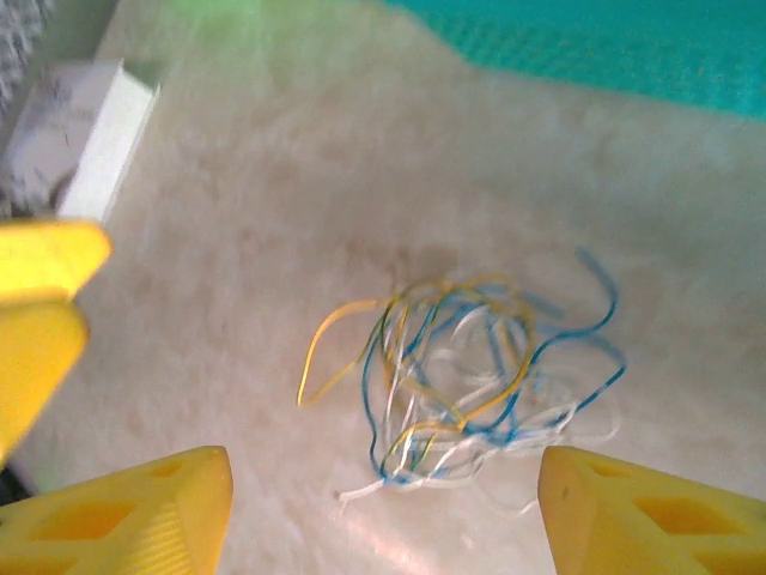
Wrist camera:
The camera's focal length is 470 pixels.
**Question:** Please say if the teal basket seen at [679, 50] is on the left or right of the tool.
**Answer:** right

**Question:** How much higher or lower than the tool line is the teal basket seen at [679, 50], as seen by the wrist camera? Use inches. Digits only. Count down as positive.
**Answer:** -3.1

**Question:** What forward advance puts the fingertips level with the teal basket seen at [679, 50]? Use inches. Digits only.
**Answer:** 4.5

